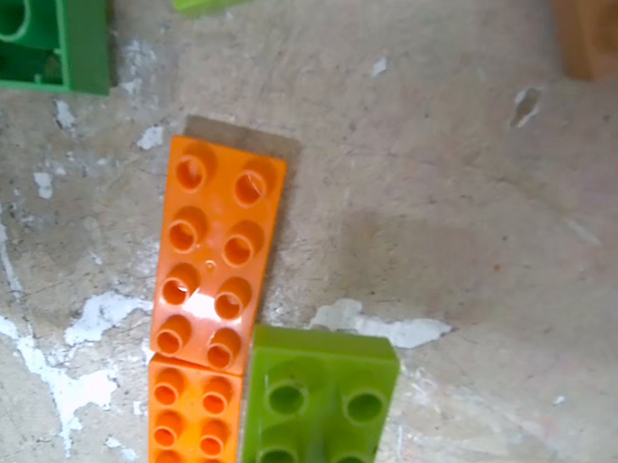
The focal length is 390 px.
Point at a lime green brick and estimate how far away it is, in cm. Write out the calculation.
Position in the image: (317, 416)
Edges: (242, 447), (374, 460)
Size in the image = sqrt((374 - 242)**2 + (460 - 447)**2) = 133 px
True size ~ 2.9 cm
Distance = focal length * true size / size in the image = 390 * 2.9 / 133 = 8.5 cm
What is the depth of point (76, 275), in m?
0.13
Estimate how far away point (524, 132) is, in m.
0.10
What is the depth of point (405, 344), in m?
0.12
